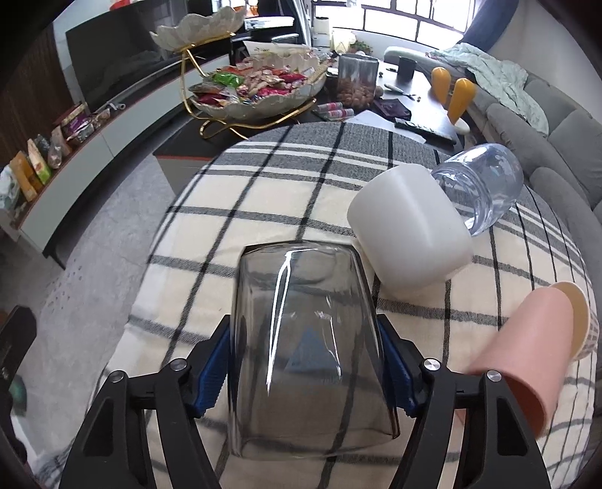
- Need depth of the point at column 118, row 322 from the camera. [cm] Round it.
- Roughly 60 cm
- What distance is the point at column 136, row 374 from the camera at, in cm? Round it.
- Roughly 12 cm
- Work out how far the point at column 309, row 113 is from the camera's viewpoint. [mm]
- Roughly 436 mm
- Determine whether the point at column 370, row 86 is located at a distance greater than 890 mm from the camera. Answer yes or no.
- No
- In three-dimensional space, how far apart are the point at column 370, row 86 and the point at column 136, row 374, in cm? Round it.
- Roughly 65 cm
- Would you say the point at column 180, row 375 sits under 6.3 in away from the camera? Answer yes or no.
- Yes
